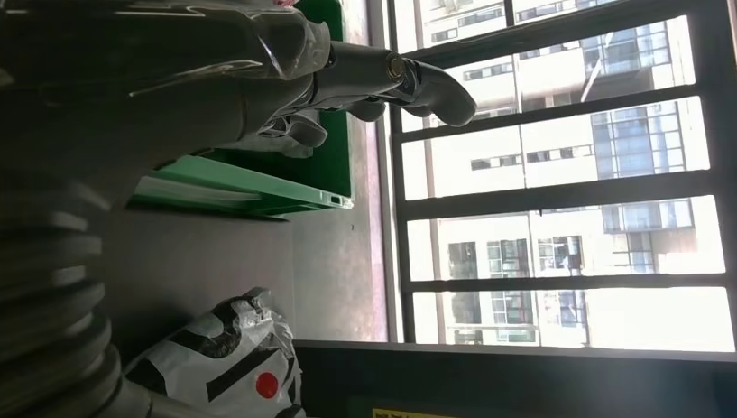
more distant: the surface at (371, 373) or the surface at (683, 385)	the surface at (371, 373)
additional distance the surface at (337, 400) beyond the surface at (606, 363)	10 cm
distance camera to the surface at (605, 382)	30 cm
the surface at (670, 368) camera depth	29 cm
